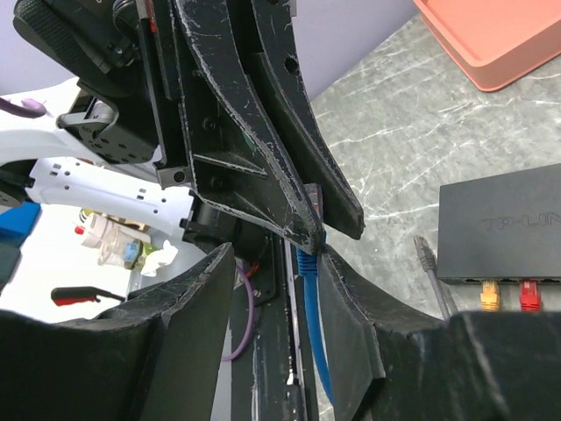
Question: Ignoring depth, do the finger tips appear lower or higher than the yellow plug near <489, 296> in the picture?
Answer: higher

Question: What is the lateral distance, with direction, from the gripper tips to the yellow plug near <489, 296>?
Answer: 18.0 cm right

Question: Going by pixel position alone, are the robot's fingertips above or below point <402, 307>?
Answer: above

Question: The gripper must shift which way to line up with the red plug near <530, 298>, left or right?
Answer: right

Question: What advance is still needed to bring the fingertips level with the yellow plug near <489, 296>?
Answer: about 5.2 cm

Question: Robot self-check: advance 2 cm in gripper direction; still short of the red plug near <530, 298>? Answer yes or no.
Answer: yes

